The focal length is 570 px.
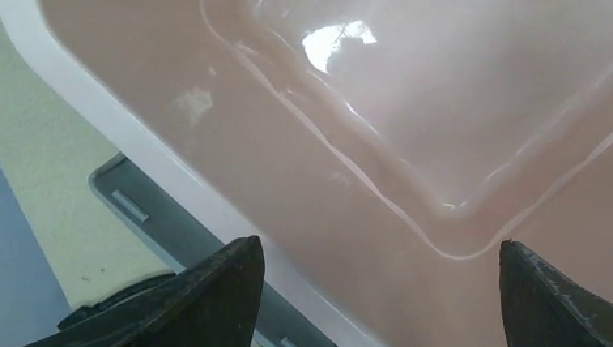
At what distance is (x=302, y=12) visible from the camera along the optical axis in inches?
11.56

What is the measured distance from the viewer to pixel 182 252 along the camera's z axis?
0.192 metres

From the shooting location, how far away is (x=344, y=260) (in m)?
0.196

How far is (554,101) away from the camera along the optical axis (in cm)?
28.3

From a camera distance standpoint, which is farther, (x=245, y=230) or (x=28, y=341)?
(x=28, y=341)

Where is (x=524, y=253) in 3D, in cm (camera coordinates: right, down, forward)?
(4.9, 1.8, 12.1)

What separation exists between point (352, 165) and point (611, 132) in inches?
5.66

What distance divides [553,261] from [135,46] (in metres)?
0.174

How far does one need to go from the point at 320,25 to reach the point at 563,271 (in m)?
0.171

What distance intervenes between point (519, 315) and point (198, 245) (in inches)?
4.38

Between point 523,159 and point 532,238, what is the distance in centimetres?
6.5

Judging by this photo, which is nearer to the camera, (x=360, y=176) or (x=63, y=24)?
(x=63, y=24)

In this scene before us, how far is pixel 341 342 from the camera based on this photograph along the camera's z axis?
176 millimetres

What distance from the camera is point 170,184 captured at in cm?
17.1

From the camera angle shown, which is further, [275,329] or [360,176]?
[360,176]

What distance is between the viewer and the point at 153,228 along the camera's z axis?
0.631 feet

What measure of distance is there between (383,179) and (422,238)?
0.038 metres

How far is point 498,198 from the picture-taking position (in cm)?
30.3

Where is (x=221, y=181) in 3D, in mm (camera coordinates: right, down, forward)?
(-24, 2, 175)

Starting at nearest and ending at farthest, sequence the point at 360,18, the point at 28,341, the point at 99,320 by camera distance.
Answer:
the point at 99,320 < the point at 360,18 < the point at 28,341

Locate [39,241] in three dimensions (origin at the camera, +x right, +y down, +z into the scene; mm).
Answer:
(-149, 39, 353)

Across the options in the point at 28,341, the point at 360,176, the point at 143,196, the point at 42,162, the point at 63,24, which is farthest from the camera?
the point at 28,341

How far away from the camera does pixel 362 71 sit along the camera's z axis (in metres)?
0.297
